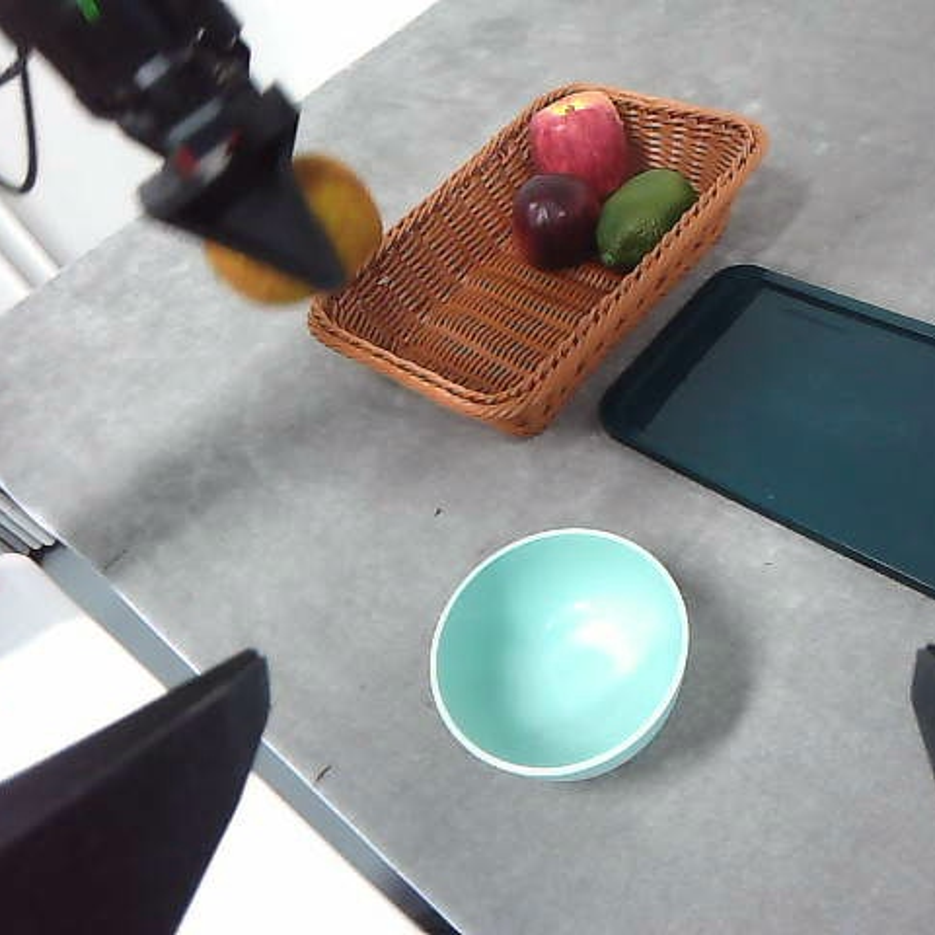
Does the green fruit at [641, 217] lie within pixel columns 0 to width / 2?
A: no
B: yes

A

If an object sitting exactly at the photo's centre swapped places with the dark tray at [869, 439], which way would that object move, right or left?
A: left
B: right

B

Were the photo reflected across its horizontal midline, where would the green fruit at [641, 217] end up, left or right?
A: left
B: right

B

